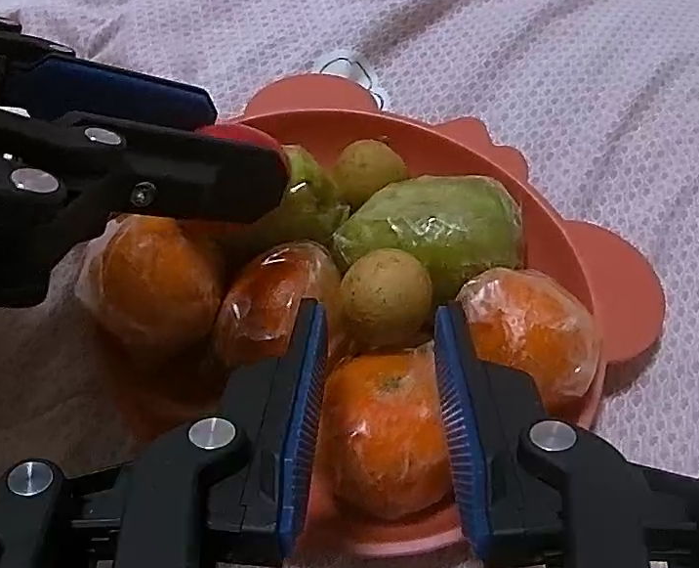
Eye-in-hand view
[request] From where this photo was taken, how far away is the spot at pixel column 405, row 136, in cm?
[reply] About 19.3 cm.
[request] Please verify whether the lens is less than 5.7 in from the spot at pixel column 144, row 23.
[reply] No.
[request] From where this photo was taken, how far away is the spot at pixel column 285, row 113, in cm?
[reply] About 20.2 cm.
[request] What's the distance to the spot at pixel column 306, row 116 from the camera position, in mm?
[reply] About 203 mm.
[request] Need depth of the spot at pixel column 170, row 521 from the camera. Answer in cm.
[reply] About 6.9 cm.
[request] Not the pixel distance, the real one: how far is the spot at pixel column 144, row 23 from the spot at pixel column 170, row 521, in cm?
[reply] About 22.3 cm.
